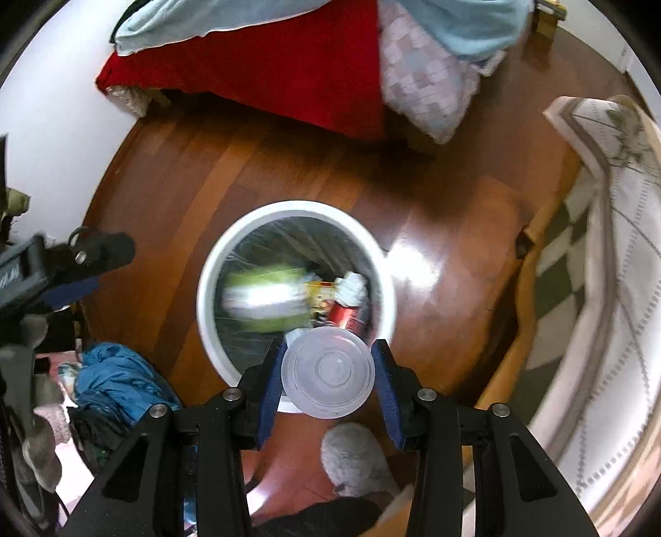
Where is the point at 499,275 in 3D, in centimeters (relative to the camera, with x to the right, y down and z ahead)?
(35.6, -1.0, 45.1)

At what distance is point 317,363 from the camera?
108 millimetres

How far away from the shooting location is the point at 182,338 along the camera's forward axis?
0.616 meters

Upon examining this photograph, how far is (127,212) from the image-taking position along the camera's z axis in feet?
2.601

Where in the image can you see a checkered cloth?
(612, 264)

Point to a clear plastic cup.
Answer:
(327, 374)

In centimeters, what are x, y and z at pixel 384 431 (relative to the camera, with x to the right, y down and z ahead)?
(11.5, 31.8, 45.9)

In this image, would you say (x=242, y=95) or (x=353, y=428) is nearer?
(x=353, y=428)

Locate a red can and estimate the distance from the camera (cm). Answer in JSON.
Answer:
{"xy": [343, 315], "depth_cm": 37.0}

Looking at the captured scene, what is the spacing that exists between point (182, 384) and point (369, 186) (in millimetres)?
726

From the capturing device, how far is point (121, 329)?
703mm

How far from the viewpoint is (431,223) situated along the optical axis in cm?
50.3

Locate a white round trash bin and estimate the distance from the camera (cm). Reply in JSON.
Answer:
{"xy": [205, 314], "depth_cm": 29.9}

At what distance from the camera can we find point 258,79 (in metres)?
0.415

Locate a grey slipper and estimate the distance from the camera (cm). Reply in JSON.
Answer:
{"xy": [351, 463], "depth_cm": 39.1}

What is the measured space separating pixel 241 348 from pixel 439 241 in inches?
16.76

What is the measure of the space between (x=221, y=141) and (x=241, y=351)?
714 mm

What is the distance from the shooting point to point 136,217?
0.765 m

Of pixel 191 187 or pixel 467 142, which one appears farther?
pixel 191 187

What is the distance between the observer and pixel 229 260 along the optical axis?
321 mm

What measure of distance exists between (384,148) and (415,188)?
5.27 inches

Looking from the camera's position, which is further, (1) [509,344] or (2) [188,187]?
(2) [188,187]
